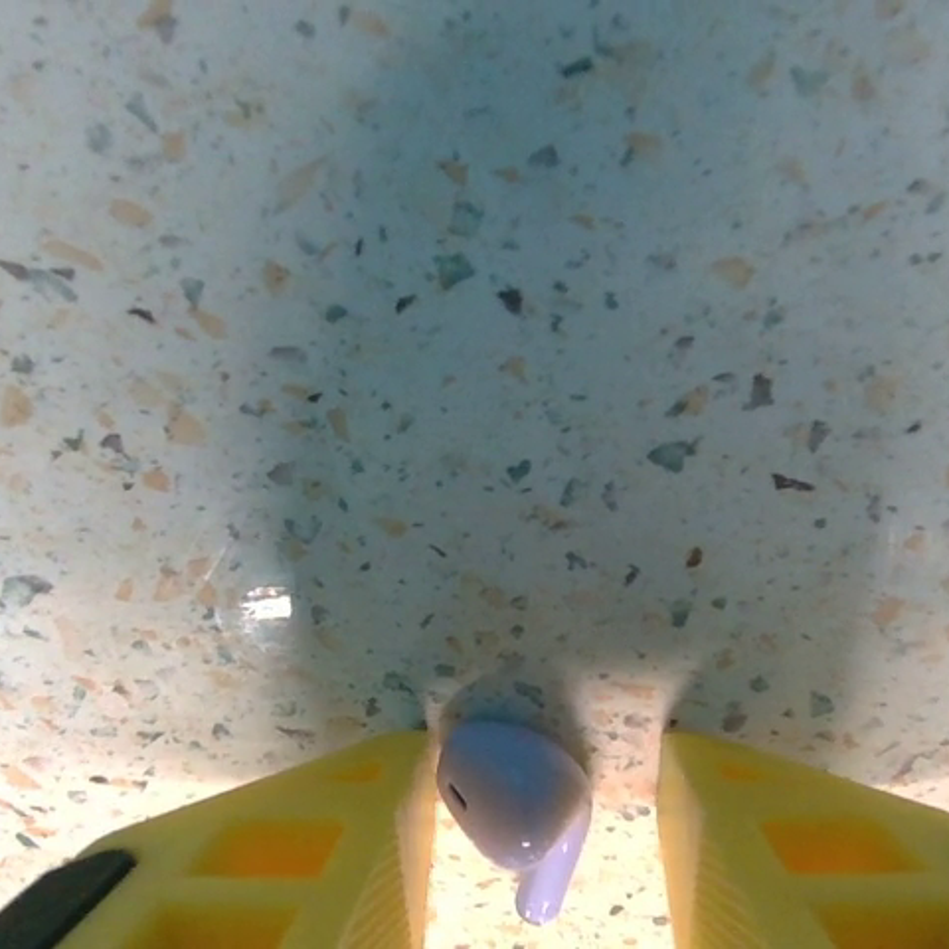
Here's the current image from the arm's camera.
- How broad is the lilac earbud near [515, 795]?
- About 15 mm.
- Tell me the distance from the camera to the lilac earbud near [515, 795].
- About 84 mm.
